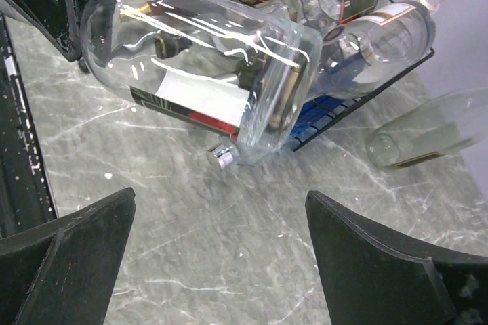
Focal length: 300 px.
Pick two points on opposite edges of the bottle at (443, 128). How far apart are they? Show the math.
Physical size ≈ 8.0 cm
Opposite edges: (432, 100), (453, 153)
Apparent size = √((453 - 432)² + (153 - 100)²) = 57 px
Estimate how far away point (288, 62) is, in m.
0.19
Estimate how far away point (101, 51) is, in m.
0.20
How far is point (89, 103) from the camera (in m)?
0.43
